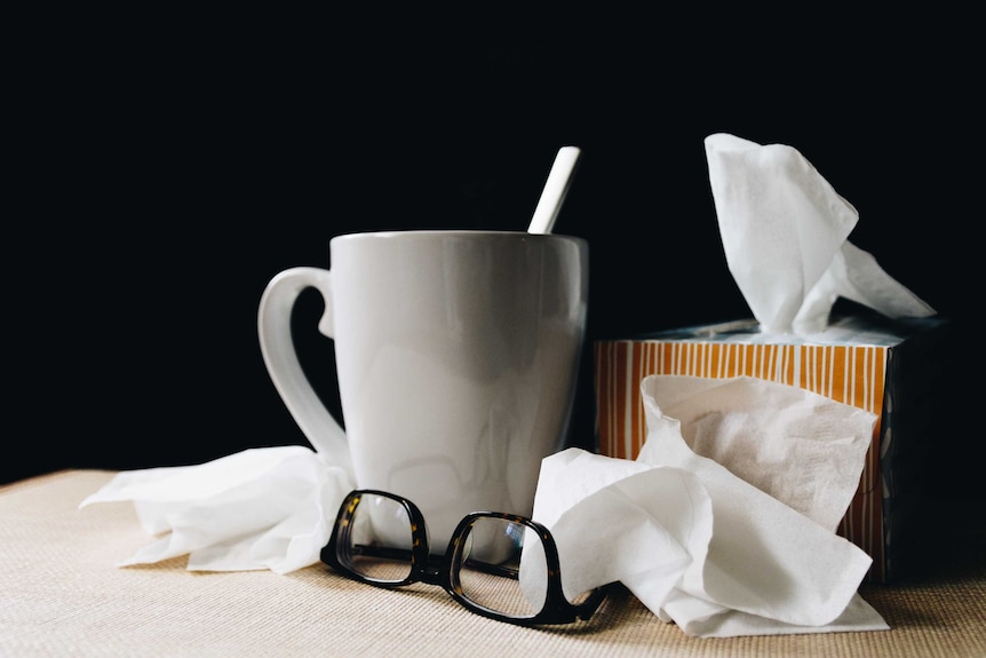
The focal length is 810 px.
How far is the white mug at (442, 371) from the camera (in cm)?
50.1
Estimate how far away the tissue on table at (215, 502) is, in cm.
55.7
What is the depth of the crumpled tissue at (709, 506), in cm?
43.1
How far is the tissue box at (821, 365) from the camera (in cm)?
49.4
